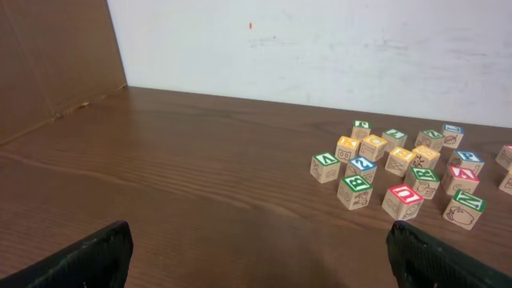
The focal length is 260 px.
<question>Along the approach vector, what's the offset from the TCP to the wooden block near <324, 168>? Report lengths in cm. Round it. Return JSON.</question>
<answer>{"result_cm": 24}</answer>
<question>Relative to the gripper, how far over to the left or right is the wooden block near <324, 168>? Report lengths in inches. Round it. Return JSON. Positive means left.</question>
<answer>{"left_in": -4}</answer>
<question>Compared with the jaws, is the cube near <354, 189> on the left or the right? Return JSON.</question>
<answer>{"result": "right"}</answer>
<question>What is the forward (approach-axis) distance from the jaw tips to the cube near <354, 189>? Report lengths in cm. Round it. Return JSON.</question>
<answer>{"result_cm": 19}</answer>
